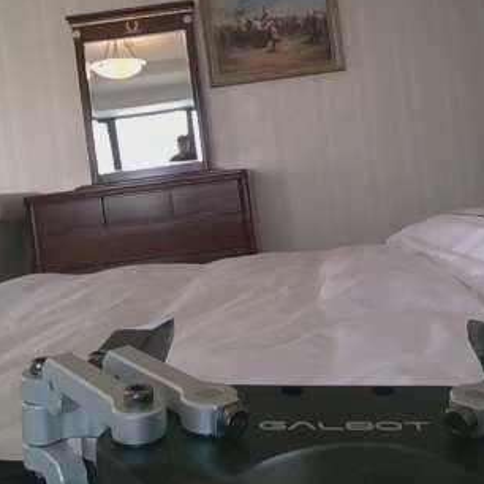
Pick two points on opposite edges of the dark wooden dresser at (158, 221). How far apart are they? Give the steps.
Real size ≈ 109.5 cm
Edges: (33, 238), (251, 210)
Size in pixels = √((251 − 33)² + (238 − 210)²) = 220 px
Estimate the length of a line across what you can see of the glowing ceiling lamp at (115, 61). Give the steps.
Real size ≈ 22.9 cm
Edges: (98, 74), (132, 50)
Size in pixels = √((132 − 98)² + (74 − 50)²) = 42 px
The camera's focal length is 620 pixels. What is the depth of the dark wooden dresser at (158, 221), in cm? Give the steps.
Distance from the camera = focal length × real size / size in pixels = 620 × 109.5 / 220 = 308.6 cm
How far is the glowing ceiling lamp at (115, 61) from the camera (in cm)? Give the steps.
Distance from the camera = focal length × real size / size in pixels = 620 × 22.9 / 42 = 338.0 cm
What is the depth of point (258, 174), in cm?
351.7
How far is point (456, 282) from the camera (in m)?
1.020
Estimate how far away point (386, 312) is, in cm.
84.1
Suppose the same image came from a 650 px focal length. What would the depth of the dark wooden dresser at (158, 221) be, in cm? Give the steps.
Distance from the camera = focal length × real size / size in pixels = 650 × 109.5 / 220 = 323.5 cm
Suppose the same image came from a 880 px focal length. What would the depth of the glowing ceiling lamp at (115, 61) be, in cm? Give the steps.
Distance from the camera = focal length × real size / size in pixels = 880 × 22.9 / 42 = 479.8 cm
